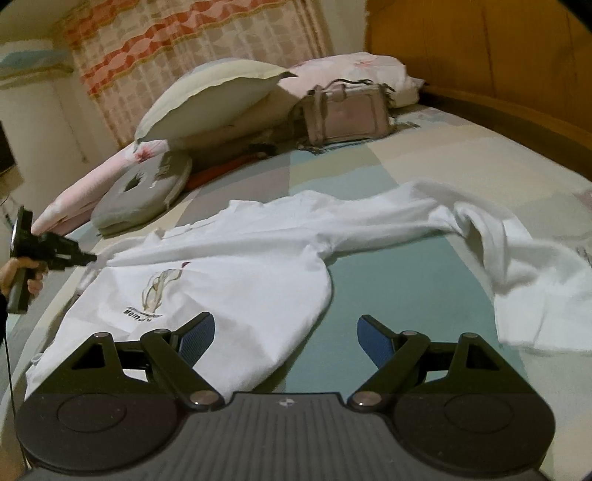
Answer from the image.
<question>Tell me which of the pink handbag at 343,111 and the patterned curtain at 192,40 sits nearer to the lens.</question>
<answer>The pink handbag is closer.</answer>
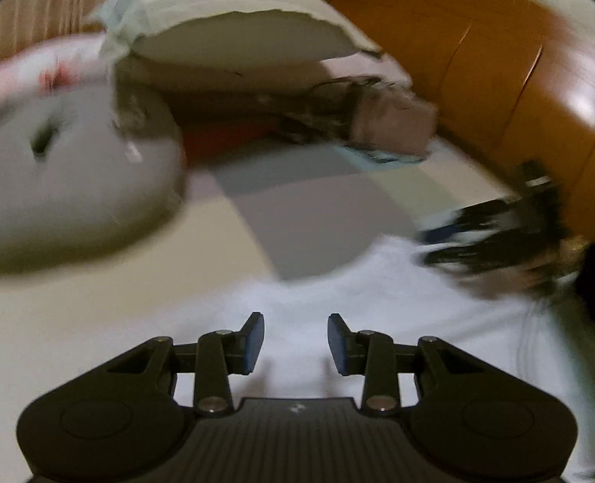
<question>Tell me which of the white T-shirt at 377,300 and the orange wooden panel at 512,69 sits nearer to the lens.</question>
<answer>The white T-shirt is closer.</answer>
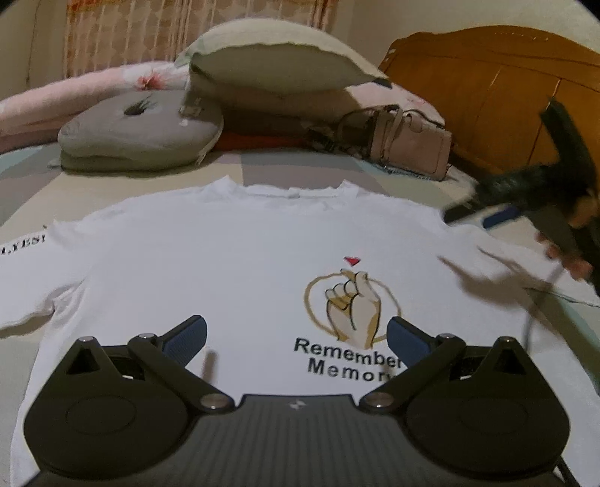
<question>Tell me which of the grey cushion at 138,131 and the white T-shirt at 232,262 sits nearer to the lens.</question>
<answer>The white T-shirt is closer.</answer>
